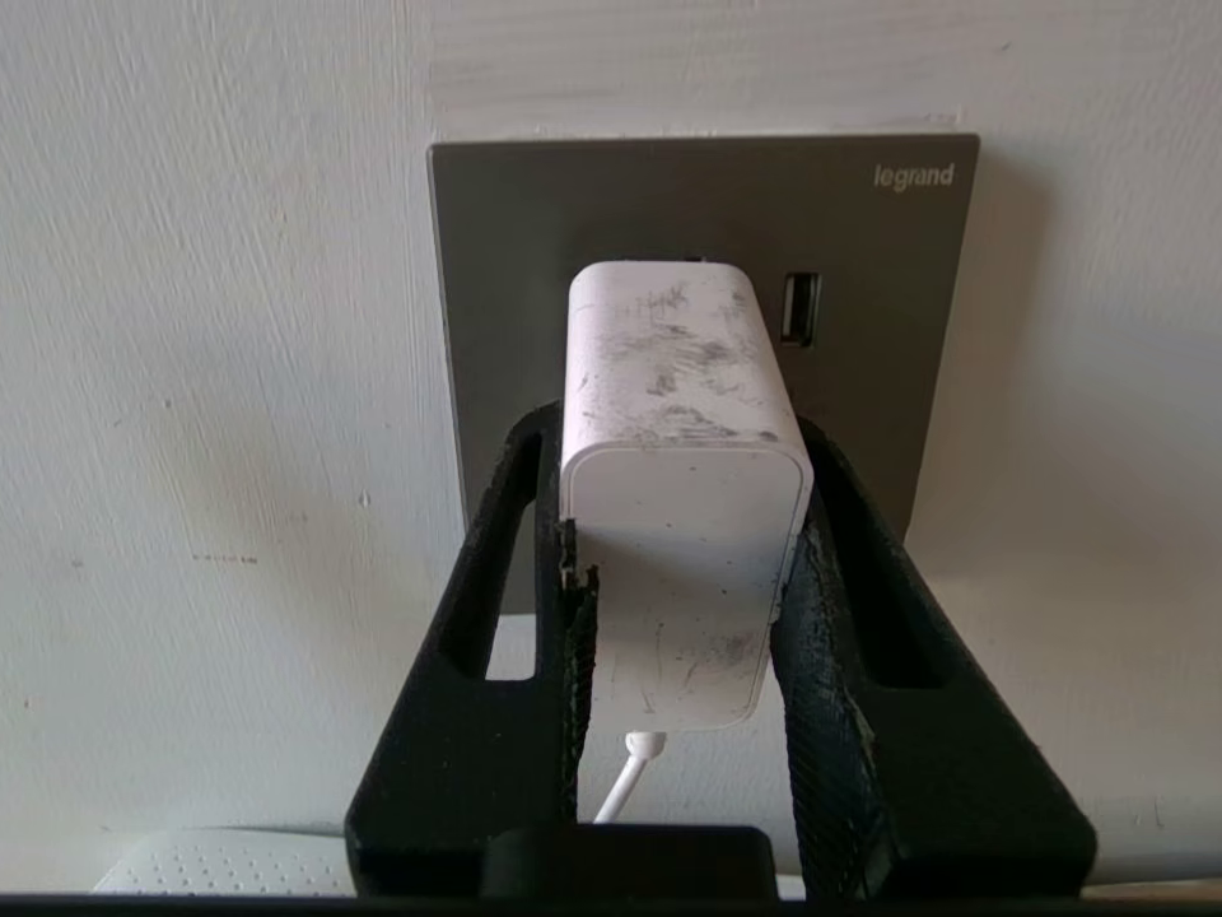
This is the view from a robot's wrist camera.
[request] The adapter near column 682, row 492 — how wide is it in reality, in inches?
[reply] about 1.2 in
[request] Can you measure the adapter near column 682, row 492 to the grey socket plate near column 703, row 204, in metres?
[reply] about 0.061 m
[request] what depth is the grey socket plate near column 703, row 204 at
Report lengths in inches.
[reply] about 5.5 in
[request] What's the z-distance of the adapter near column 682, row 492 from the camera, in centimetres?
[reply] about 10.1 cm
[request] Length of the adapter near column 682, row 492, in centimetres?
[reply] about 7.4 cm
